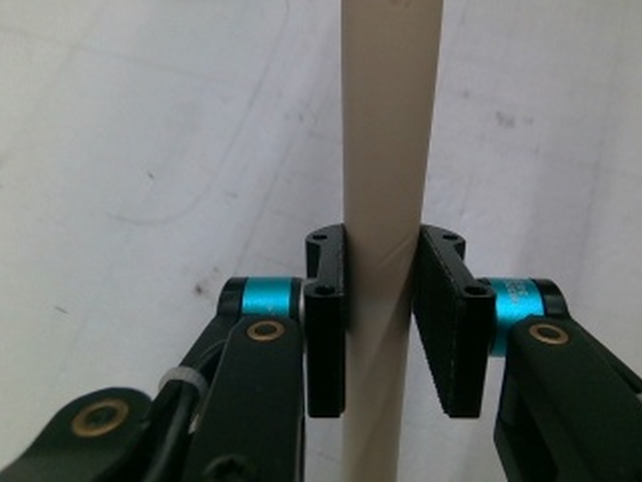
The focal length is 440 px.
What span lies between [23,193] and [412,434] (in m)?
0.193

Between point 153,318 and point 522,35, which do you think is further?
point 522,35

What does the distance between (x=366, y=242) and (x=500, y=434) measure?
0.140 ft

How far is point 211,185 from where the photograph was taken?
0.189m

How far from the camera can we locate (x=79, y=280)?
0.596 ft

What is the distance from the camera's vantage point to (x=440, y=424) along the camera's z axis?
0.148 metres

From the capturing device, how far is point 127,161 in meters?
0.198

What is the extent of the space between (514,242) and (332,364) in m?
0.117

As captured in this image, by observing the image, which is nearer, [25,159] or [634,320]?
[634,320]

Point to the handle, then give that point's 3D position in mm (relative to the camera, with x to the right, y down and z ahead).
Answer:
(386, 151), at (13, -17, 83)

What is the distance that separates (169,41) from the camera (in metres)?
0.219

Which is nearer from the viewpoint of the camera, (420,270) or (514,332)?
(514,332)

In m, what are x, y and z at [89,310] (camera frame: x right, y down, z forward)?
(-0.092, 0.028, 0.177)

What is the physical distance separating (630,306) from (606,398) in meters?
0.128

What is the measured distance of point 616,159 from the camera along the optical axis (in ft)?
0.566

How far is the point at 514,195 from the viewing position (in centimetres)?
17.2

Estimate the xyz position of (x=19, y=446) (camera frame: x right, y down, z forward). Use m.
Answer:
(-0.110, 0.075, 0.162)

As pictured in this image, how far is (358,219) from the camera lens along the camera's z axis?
0.089 metres
